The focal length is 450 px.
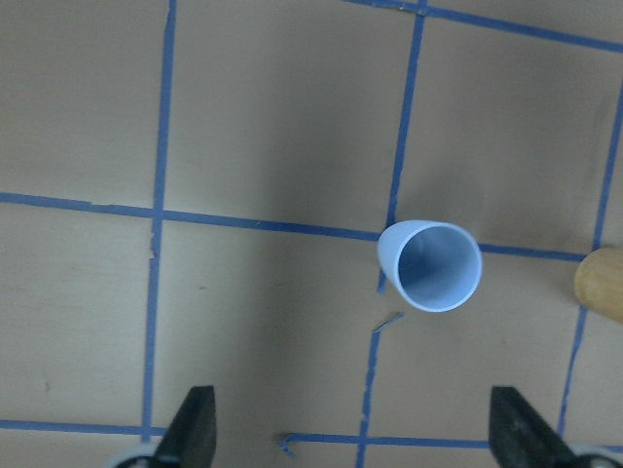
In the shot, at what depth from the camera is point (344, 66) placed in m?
0.454

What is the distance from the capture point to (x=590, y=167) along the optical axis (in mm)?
500

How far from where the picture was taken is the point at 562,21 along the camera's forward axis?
472mm

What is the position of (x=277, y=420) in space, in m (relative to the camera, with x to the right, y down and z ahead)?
(-0.040, 0.206, 0.503)

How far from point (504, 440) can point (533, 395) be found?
467mm

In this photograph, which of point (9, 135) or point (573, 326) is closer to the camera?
point (9, 135)

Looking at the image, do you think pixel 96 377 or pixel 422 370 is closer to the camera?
pixel 96 377

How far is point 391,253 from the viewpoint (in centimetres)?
39.9

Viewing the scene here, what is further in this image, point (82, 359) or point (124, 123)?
point (82, 359)

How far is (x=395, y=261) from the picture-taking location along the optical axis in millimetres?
383

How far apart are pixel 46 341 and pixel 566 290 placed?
570 mm

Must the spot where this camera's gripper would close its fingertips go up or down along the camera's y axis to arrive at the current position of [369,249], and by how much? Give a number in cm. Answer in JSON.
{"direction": "up", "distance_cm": 4.3}

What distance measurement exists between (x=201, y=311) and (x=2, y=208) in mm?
217

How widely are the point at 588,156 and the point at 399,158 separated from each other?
21.5 centimetres

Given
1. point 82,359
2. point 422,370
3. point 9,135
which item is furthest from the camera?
point 422,370

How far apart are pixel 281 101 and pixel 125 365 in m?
0.318

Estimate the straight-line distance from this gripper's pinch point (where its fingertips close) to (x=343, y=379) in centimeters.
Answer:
36.0

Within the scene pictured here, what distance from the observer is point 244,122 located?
0.452 metres

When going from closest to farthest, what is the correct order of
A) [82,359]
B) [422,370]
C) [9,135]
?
[9,135] < [82,359] < [422,370]

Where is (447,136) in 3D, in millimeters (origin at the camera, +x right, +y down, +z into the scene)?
(141, -105, 477)

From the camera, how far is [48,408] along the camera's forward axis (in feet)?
1.550

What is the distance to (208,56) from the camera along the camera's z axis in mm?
438

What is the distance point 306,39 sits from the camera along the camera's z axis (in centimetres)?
44.6

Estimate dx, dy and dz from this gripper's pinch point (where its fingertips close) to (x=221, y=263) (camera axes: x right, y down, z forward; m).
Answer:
(-0.109, -0.028, 0.310)

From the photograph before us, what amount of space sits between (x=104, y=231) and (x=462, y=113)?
387 millimetres

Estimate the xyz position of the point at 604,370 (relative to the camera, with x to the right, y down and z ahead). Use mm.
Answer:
(350, 162, 541)

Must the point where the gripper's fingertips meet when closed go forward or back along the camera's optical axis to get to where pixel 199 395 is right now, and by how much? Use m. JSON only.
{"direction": "back", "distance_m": 0.023}
